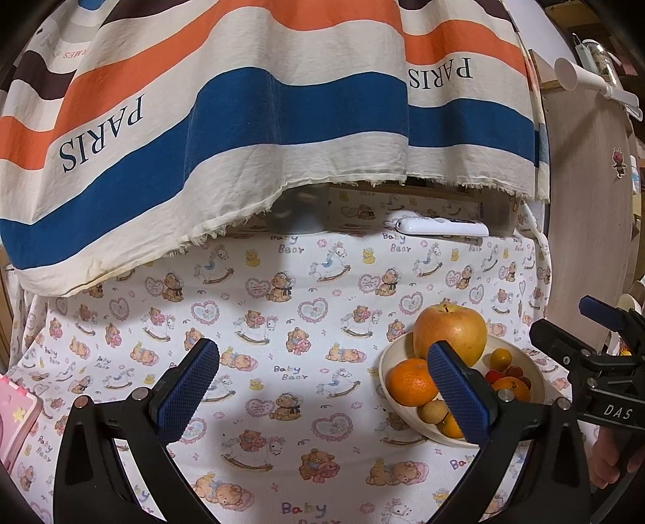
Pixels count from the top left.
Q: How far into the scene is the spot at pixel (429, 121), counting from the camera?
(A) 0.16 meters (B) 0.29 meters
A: (B) 0.29 meters
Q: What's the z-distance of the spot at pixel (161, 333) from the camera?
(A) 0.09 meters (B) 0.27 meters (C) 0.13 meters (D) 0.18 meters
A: (B) 0.27 meters
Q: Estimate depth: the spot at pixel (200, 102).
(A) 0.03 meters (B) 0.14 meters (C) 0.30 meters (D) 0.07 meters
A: (B) 0.14 meters
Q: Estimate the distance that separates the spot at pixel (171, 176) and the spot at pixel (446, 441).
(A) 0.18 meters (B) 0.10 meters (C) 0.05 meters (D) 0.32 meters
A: (D) 0.32 meters
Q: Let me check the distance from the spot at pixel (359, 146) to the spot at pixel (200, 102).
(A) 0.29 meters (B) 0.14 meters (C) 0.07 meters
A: (B) 0.14 meters
